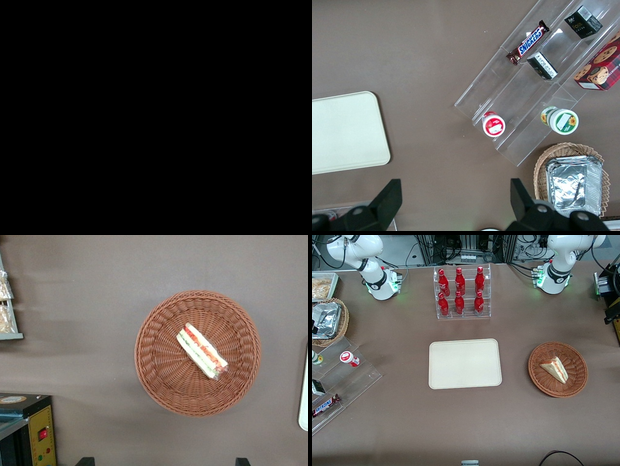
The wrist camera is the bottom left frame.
Operator: How much lateral travel brings the tool tip in line with the sandwich at 201,351? Tell me briefly.
Robot: That's 5.1 centimetres to the right.
Operator: For the tool to point directly at the sandwich at 201,351, does it move up or down in the camera picture? Tell me briefly.
Robot: It's up.
